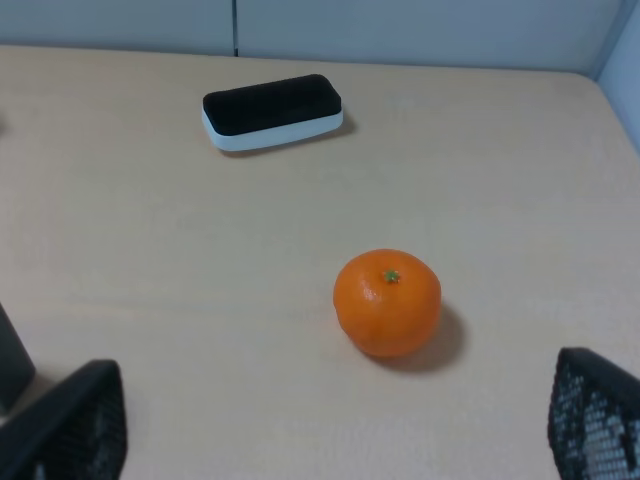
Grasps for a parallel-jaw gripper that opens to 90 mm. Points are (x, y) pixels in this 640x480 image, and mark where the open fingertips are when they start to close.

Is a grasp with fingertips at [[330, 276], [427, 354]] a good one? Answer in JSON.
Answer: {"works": true}

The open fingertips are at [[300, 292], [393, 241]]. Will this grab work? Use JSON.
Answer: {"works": false, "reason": "slips"}

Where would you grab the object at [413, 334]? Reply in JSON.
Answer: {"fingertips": [[324, 286], [447, 324]]}

